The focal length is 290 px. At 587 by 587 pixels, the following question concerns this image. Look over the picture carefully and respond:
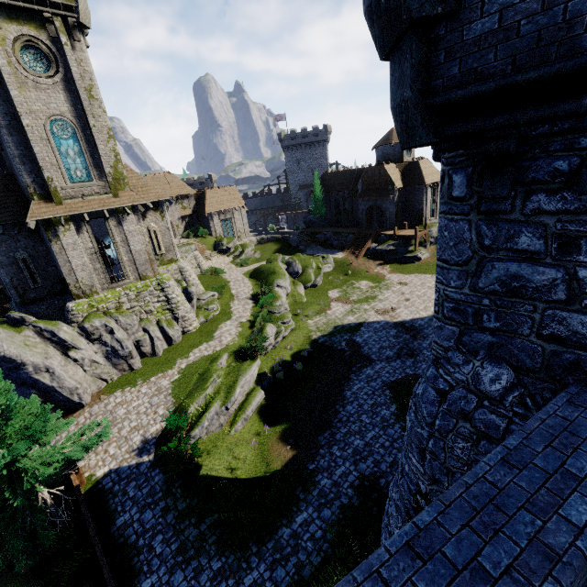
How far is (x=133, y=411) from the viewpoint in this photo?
17453mm

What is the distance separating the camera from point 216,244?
143ft

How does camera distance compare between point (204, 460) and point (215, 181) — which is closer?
point (204, 460)

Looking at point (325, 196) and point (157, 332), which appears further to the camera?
point (325, 196)

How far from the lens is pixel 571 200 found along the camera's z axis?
3.63 meters

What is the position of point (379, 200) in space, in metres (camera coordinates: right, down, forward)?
(12.74, -13.83, 43.59)

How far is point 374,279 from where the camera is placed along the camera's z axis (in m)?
36.7

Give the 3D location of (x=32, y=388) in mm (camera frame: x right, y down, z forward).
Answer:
(-15434, 5615, 17359)

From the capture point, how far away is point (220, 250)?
139 feet

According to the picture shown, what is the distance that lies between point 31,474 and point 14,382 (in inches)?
374

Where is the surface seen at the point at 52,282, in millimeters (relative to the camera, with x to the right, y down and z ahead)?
(-17829, -849, 21734)

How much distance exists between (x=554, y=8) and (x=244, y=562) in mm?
16566

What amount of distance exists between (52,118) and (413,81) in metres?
23.0

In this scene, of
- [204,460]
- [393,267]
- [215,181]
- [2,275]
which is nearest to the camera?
[204,460]

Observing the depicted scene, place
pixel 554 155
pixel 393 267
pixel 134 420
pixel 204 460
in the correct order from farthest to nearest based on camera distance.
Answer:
pixel 393 267
pixel 134 420
pixel 204 460
pixel 554 155

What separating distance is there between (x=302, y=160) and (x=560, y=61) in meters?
70.3

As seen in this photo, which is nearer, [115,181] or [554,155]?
[554,155]

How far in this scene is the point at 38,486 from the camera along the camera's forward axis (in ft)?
37.6

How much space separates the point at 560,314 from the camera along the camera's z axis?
162 inches

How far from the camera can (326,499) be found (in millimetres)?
13359

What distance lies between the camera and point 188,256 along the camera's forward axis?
35.1 meters

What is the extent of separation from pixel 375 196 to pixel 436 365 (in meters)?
41.4

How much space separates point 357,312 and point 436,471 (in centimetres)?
2383
